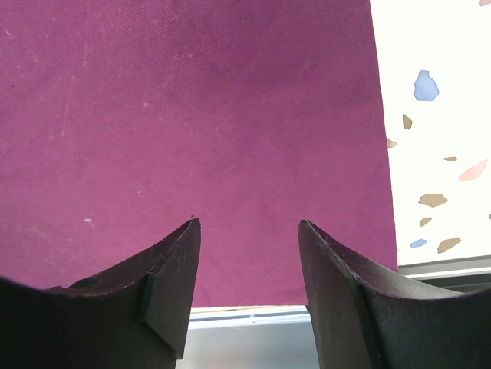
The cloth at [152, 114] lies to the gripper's left.
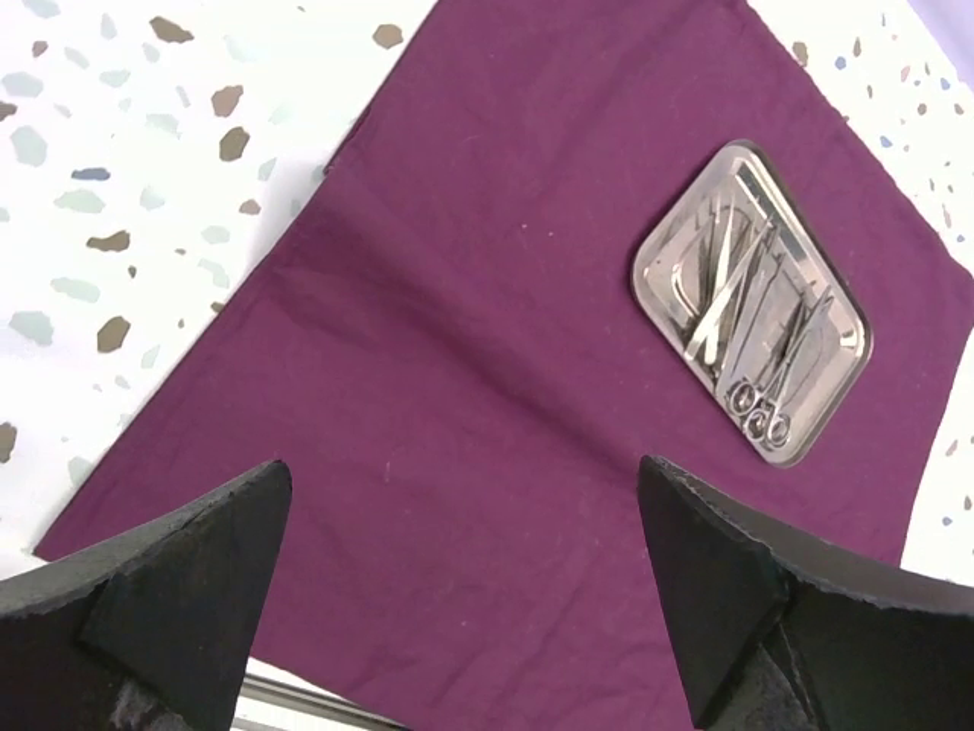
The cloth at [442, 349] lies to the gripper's left.
